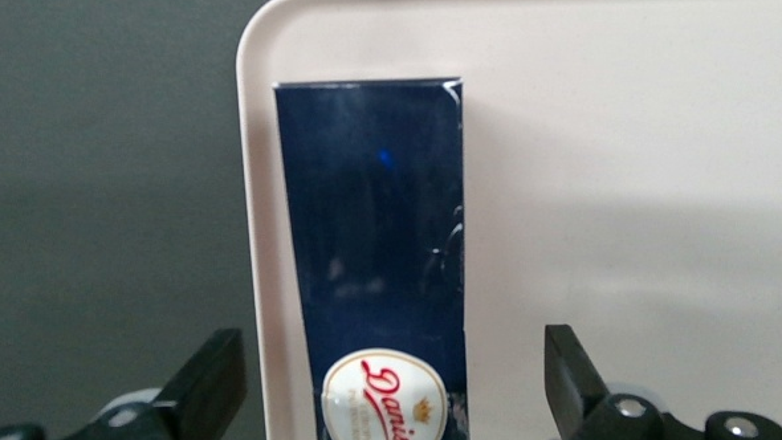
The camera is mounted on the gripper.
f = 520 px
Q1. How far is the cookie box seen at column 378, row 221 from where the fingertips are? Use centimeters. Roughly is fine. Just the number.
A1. 4

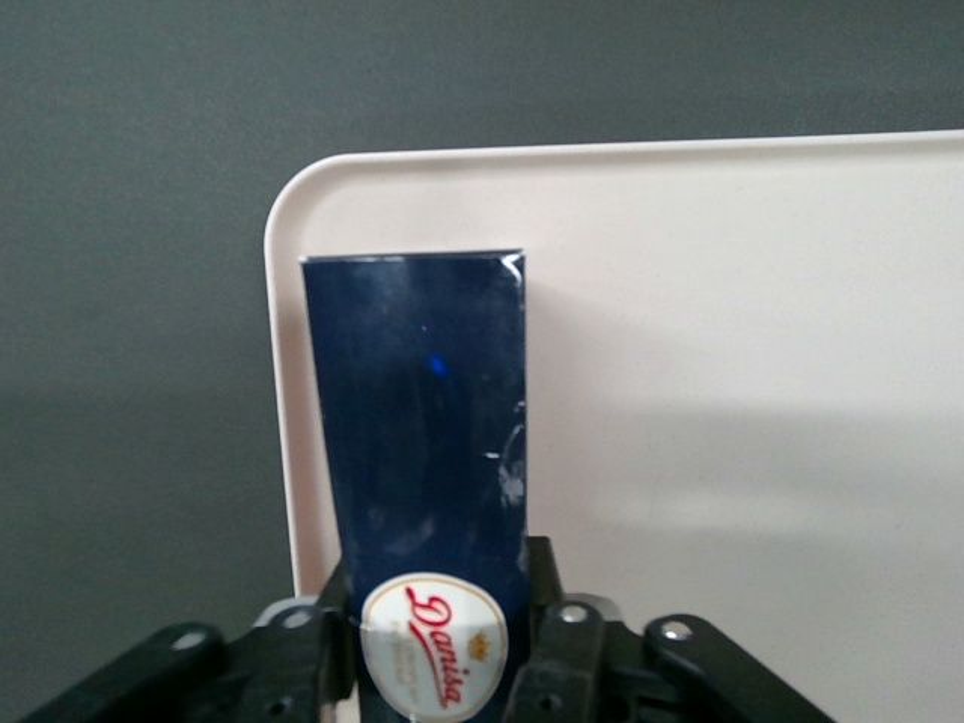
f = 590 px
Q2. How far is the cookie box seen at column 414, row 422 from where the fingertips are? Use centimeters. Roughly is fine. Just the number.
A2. 7

